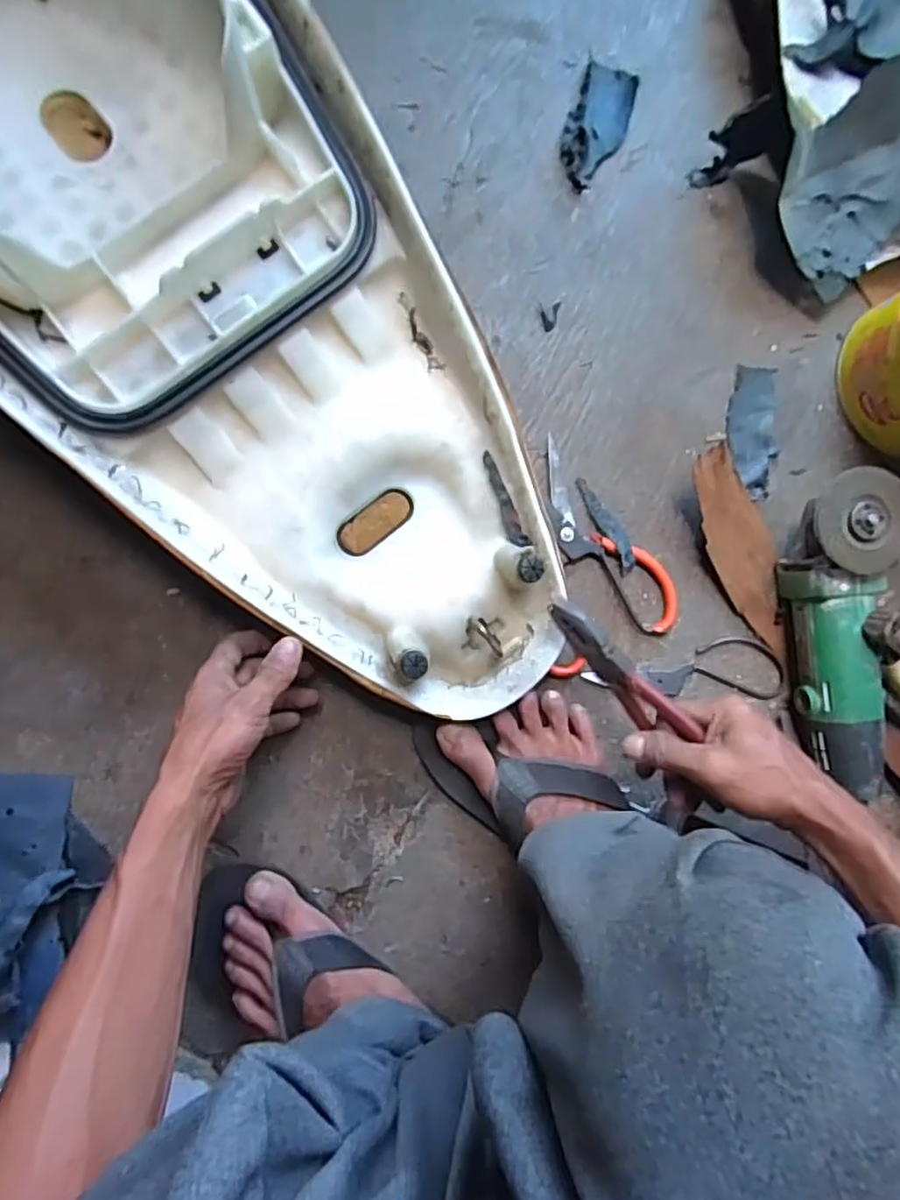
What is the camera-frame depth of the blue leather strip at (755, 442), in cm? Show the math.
Edge pixels: (749, 367), (753, 500)
Actual size across the view ~ 11.8 cm
Apparent size = sqrt((753 - 749)**2 + (500 - 367)**2) = 133 px
Focal length ~ 680 px
Distance from the camera = focal length * actual size / apparent size = 680 * 11.8 / 133 = 60.3 cm
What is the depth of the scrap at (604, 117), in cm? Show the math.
Edge pixels: (619, 69), (575, 190)
Actual size across the view ~ 11.2 cm
Apparent size = sqrt((619 - 575)**2 + (190 - 69)**2) = 129 px
Distance from the camera = focal length * actual size / apparent size = 680 * 11.2 / 129 = 59.0 cm
